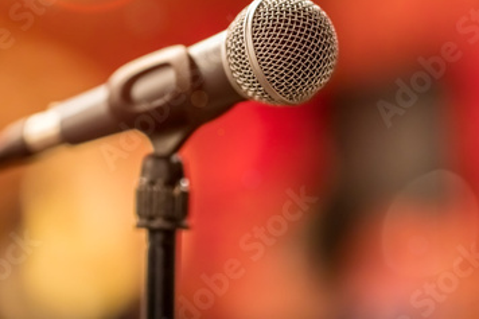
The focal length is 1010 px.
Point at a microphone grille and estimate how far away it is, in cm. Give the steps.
Pixel: (280, 50)
Opposite edges: (229, 77), (331, 23)
Size in pixels = √((331 - 229)² + (77 - 23)²) = 115 px
Actual size ≈ 5.0 cm
Depth = focal length · actual size / size in pixels = 1010 · 5.0 / 115 = 43.9 cm
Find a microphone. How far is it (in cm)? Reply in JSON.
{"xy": [193, 81], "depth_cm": 46.0}
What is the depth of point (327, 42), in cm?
43.9
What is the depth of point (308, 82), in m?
0.435
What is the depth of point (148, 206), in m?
0.469
